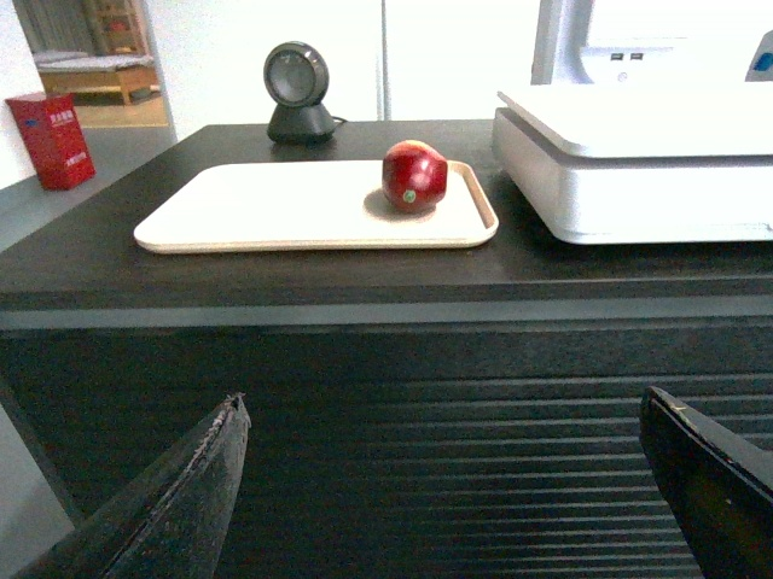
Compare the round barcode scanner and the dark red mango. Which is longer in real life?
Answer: the round barcode scanner
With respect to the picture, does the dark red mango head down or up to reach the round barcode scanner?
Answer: up
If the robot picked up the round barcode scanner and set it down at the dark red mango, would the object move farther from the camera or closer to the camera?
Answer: closer
